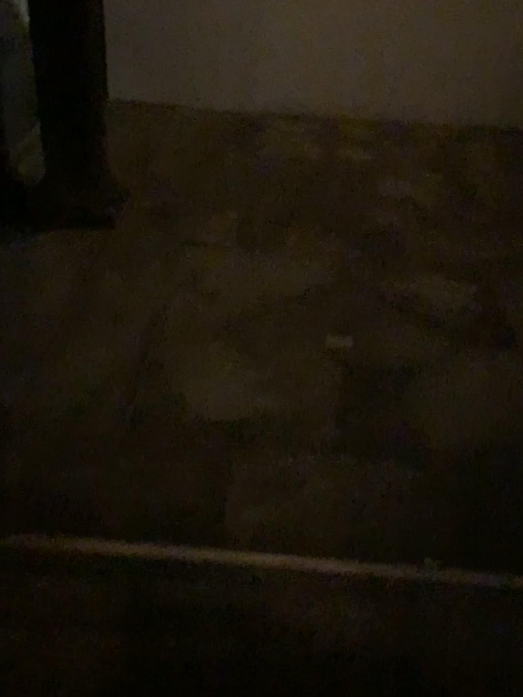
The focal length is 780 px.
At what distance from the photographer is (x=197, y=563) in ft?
8.08

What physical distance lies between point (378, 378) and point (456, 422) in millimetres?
455

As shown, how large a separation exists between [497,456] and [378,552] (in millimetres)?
921

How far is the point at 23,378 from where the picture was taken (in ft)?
12.1

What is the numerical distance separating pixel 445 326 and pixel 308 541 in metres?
1.86

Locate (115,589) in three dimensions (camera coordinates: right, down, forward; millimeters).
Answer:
(-421, 696, 2246)

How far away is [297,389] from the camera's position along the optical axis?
12.2 ft

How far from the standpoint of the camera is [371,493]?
10.2 ft

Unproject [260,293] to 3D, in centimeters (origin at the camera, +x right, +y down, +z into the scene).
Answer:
(-1, -31, 448)

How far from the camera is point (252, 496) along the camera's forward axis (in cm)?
307

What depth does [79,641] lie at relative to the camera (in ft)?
6.43

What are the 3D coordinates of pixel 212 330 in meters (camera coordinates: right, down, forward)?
(-0.26, -0.09, 4.11)

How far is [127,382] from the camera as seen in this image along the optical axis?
3696mm

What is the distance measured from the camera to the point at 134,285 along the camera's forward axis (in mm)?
4476

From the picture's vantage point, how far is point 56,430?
3366mm
